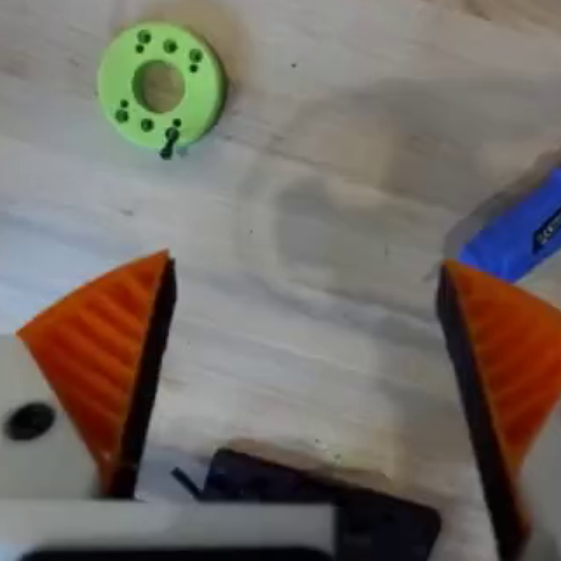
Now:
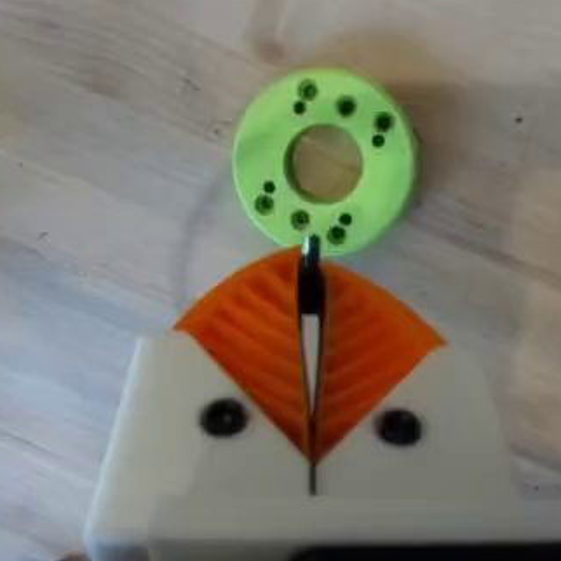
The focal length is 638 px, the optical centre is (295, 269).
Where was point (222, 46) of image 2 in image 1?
[91, 34]
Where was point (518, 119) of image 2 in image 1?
[293, 64]
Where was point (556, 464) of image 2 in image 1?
[355, 297]
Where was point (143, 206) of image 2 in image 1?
[51, 150]
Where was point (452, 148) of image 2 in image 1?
[253, 88]
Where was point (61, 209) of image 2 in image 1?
out of view
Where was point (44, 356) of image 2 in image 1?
out of view
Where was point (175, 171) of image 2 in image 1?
[70, 123]
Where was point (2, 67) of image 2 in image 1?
out of view
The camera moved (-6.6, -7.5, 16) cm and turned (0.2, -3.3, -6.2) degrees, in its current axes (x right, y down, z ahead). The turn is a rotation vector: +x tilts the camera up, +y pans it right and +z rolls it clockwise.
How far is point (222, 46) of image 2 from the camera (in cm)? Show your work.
Same point in image 1: (91, 34)
Lens distortion: small
With the camera's turn undone = (91, 34) rotated by (-0.2, 3.3, 6.2) degrees = (157, 22)
Disparity in x = 157 - 222 = -65 px
Pixels from centre = 157 - 295 = -138 px
Depth = (focal length · move right - pixels from centre · move ahead) / disparity = (638 · (-6.6) - (-138) · 16) / (-65) = (-4210.8 - (-2208)) / (-65) = -2002.8 / (-65) = 30.8 cm
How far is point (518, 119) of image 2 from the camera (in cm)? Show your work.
Same point in image 1: (293, 64)
Lens distortion: small
With the camera's turn undone = (293, 64) rotated by (-0.2, 3.3, 6.2) degrees = (352, 69)
Disparity in x = 352 - 518 = -166 px
Pixels from centre = 352 - 295 = 57 px
Depth = (focal length · move right - pixels from centre · move ahead) / disparity = (638 · (-6.6) - 57 · 16) / (-166) = (-4210.8 - 912) / (-166) = -5122.8 / (-166) = 30.9 cm
